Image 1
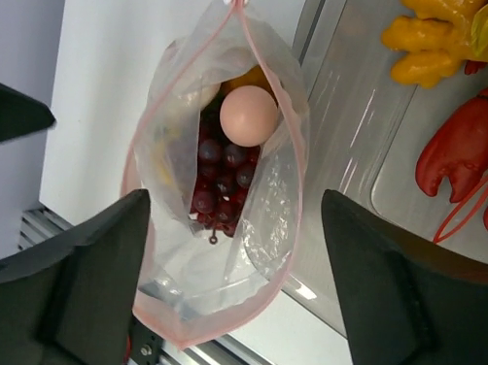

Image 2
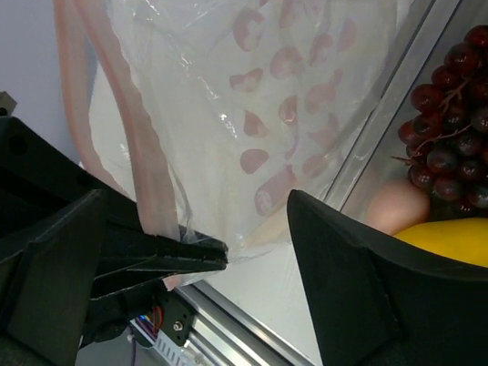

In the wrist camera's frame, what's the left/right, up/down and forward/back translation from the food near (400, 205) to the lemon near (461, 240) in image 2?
Right by 0.022 m, down by 0.020 m, back by 0.043 m.

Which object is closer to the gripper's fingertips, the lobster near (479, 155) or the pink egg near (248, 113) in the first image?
The pink egg.

